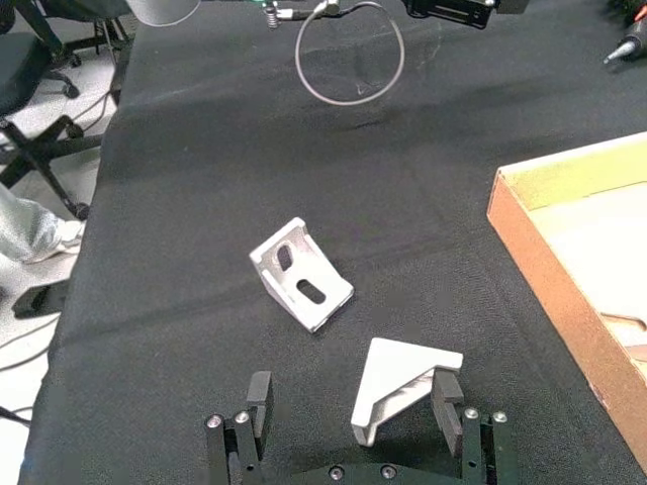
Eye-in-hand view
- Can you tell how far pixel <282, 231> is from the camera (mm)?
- 218 mm
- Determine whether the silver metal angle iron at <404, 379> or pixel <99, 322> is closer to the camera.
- the silver metal angle iron at <404, 379>
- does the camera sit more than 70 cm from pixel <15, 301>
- yes
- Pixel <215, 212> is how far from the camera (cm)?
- 29.3 cm
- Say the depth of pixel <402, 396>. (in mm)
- 191 mm
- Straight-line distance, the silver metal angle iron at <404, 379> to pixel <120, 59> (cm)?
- 189.4 cm
